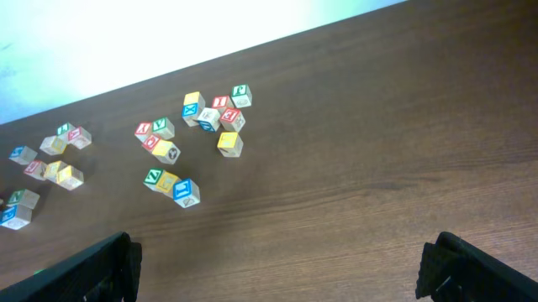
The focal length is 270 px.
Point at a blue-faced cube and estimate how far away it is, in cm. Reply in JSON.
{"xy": [186, 188], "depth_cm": 41.9}
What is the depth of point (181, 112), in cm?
57.3
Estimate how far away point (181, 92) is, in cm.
61.2
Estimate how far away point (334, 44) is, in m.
0.571
